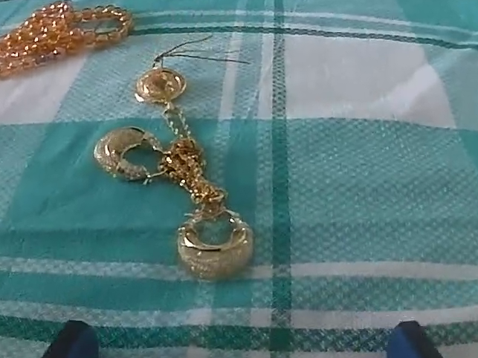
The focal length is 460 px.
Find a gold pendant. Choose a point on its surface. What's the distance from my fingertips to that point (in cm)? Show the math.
Where the fingertips would meet: pixel (243, 326), depth ≈ 12.9 cm
Gold pendant: pixel (163, 84), depth ≈ 19.4 cm
Forward = object depth − fingertip depth = 19.4 − 12.9 = 6.5 cm
Right of the fingertips ≈ -3.4 cm
Down from the fingertips ≈ -8.8 cm
Total distance = √(forward² + right² + down²) = √(6.5² + (-3.4)² + (-8.8)²) = 11.5 cm
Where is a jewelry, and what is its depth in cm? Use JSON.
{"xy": [56, 30], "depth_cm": 21.9}
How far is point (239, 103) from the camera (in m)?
0.190
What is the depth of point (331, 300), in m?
0.128
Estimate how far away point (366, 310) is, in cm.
12.6
